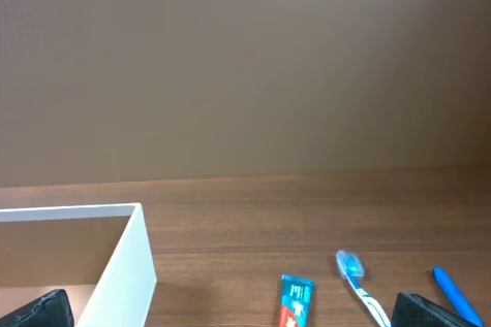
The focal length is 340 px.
Operator: Swiping the toothbrush near (350,267) toward the gripper: left or right, from the camera's view?
Robot: Left.
Operator: Of the left or right border of the picture, which does the toothbrush near (350,267) sit away from?
Robot: Left.
